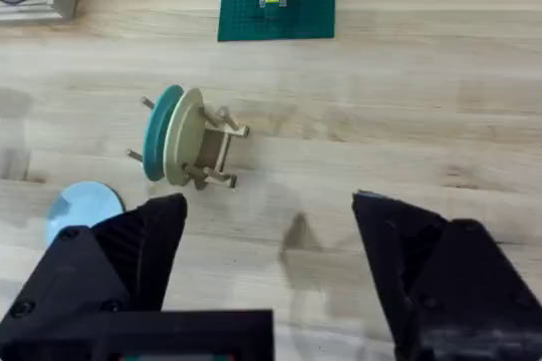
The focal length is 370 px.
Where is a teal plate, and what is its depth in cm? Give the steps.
Position in the image: (168, 100)
Edge pixels: (149, 178), (170, 86)
Size in the image = √((170 - 149)² + (178 - 86)²) = 94 px
Actual size ≈ 10.3 cm
Distance = focal length · actual size / size in the image = 370 · 10.3 / 94 = 40.5 cm
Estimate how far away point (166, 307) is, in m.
0.459
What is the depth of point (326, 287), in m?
0.429
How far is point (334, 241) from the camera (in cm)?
43.8
